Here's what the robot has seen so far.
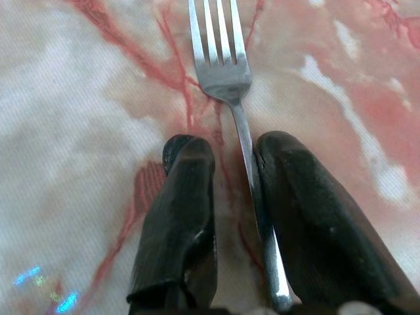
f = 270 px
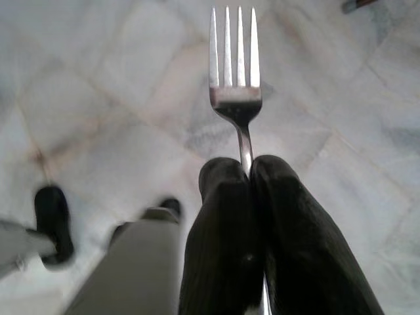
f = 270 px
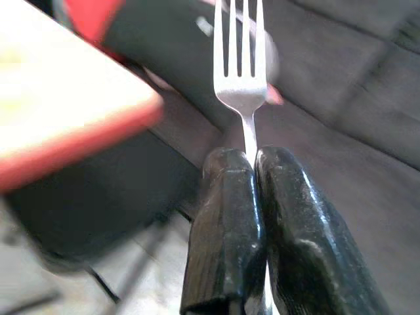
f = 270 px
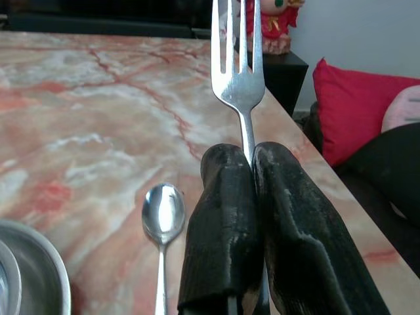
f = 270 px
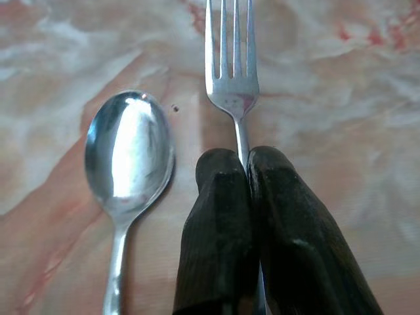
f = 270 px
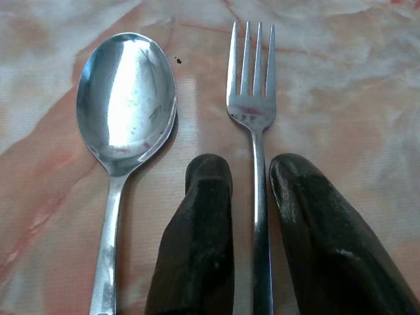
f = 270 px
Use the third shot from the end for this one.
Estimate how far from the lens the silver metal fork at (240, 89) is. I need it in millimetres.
118 mm

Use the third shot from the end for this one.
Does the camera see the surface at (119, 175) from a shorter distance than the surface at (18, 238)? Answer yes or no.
no

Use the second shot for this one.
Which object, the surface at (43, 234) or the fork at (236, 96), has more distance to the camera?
the surface at (43, 234)

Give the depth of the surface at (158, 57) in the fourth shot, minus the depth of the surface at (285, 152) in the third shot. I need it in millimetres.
574 mm

